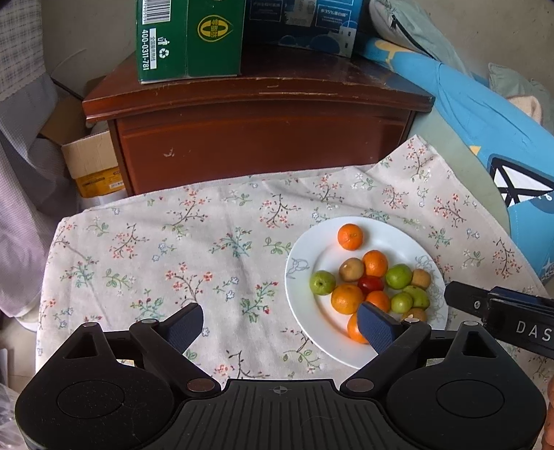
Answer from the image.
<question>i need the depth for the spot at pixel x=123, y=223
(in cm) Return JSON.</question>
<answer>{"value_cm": 32.6}</answer>
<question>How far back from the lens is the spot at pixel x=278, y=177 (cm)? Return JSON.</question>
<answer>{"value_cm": 40.2}</answer>
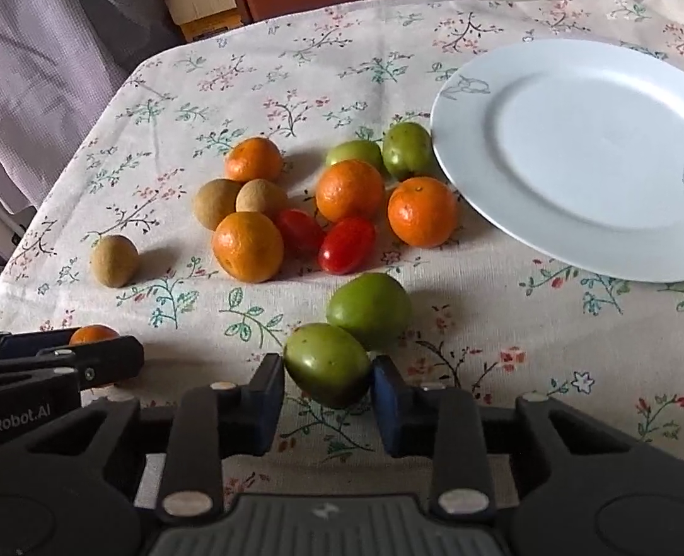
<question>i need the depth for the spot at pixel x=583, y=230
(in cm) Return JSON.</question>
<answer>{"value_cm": 19.0}</answer>
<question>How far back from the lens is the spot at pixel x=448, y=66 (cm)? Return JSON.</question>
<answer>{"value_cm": 30.4}</answer>
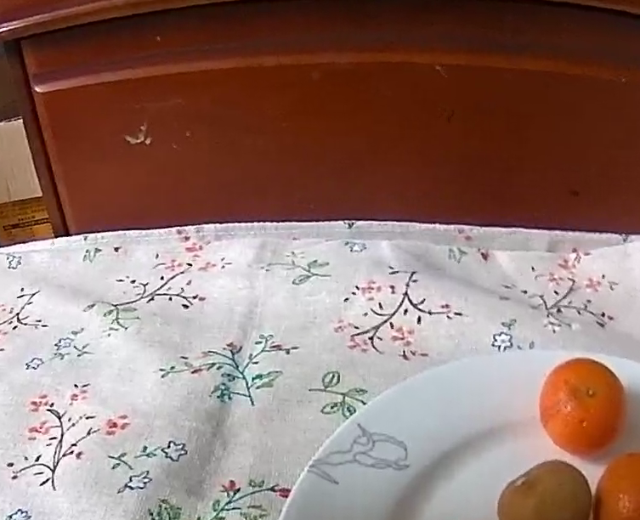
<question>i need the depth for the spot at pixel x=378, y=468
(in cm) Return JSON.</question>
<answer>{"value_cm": 19.4}</answer>
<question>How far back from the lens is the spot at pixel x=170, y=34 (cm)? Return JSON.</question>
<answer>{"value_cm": 29.9}</answer>
